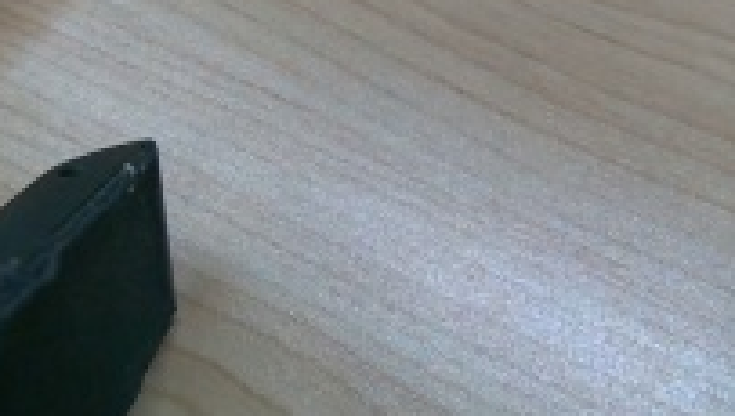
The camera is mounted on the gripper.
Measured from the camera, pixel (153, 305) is 0.087 meters away.
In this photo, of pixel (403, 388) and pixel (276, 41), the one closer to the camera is pixel (403, 388).
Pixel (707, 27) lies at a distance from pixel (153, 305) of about 0.087 meters.
